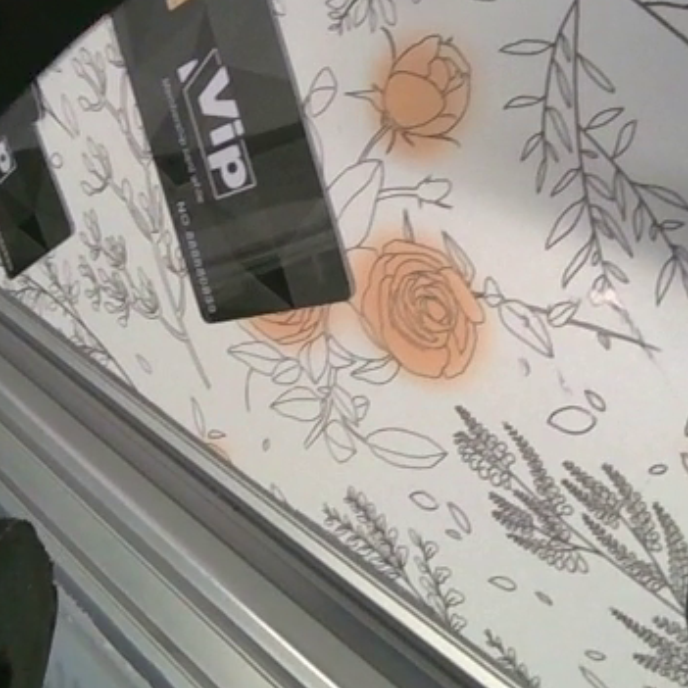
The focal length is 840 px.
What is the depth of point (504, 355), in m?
0.145
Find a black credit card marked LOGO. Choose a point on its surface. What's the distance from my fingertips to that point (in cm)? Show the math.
Where the fingertips would meet: at (379, 559), depth ~ 9.5 cm
Black credit card marked LOGO: at (204, 81), depth ~ 18.1 cm
Ahead = object depth - fingertip depth = 18.1 - 9.5 = 8.6 cm
Right of the fingertips ~ -3.6 cm
Down from the fingertips ~ -7.2 cm
Straight-line distance = sqrt(ahead**2 + right**2 + down**2) = sqrt(8.6**2 + (-3.6)**2 + (-7.2)**2) = 11.8 cm
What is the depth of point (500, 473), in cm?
15.2
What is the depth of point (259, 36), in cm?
16.6
